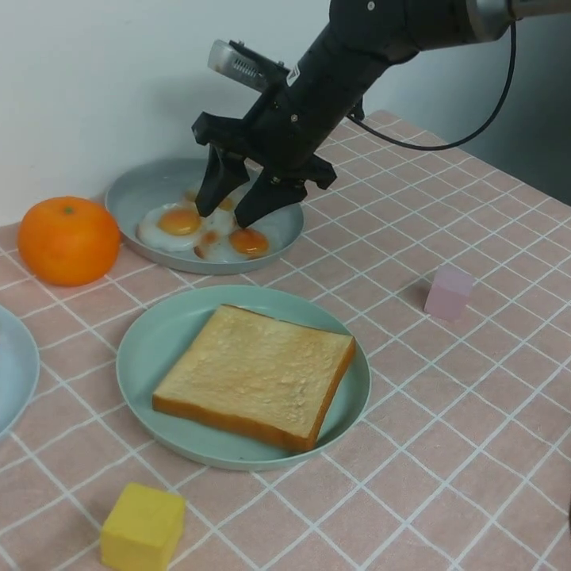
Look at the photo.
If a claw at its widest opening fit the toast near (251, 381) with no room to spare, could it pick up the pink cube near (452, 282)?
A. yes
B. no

A

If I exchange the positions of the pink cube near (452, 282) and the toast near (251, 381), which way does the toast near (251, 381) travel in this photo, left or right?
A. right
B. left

A

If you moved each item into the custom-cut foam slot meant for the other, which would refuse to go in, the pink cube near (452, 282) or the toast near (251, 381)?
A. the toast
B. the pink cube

A

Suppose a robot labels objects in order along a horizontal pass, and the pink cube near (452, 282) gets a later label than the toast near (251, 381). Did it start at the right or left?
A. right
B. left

B

